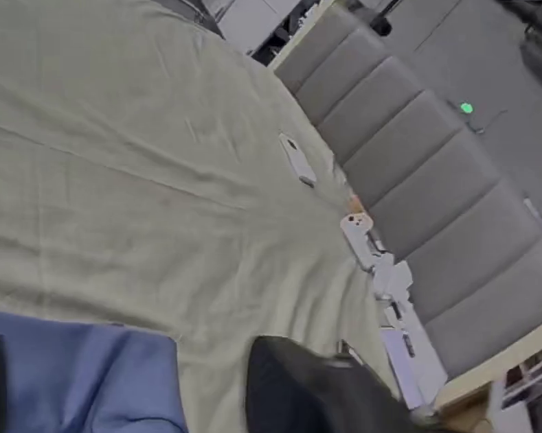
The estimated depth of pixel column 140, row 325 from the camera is 30.2 cm.
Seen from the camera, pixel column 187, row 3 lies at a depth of 355.7 cm.
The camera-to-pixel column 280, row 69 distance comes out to 132.1 cm.
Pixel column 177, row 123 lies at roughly 57.2 cm from the camera.
